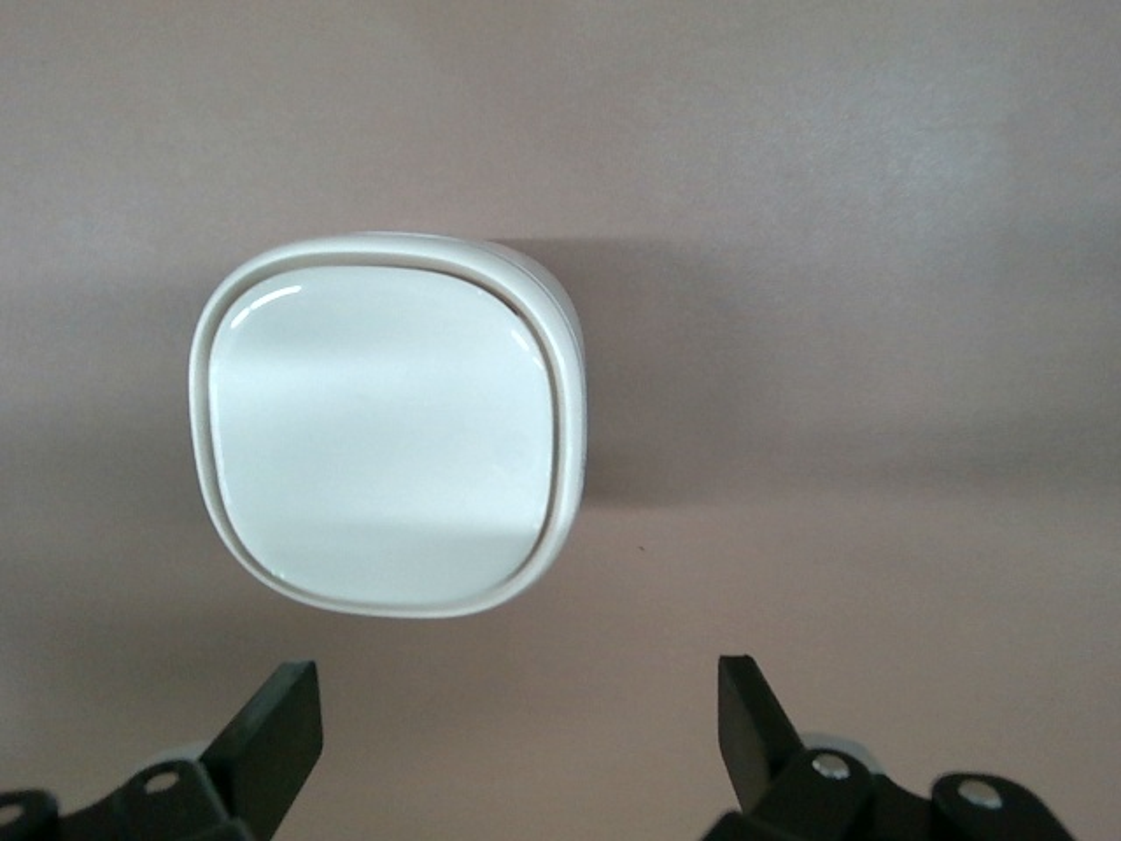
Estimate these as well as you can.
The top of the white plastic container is 137 millimetres above the table.
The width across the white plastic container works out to 131 millimetres.
